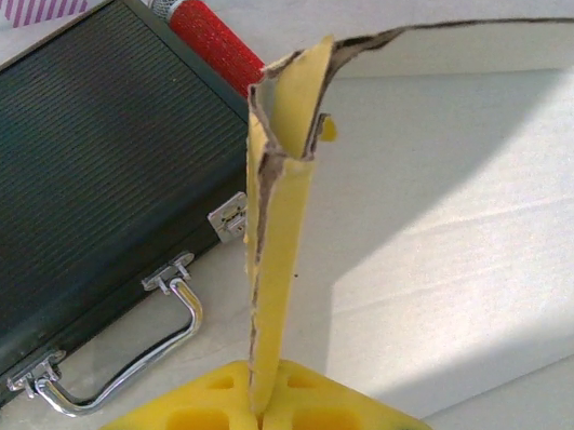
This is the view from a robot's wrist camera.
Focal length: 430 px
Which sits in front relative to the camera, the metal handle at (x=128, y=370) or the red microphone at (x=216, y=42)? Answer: The metal handle.
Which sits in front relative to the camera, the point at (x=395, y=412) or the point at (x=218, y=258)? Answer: The point at (x=395, y=412).
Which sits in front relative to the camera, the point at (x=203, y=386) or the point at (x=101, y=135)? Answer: The point at (x=203, y=386).
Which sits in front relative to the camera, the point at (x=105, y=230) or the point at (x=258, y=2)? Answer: The point at (x=105, y=230).
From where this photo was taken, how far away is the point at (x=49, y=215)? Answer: 236 millimetres.
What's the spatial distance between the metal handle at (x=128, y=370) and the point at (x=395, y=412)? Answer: 220 millimetres.
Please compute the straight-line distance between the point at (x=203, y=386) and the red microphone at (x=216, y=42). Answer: 293 millimetres.
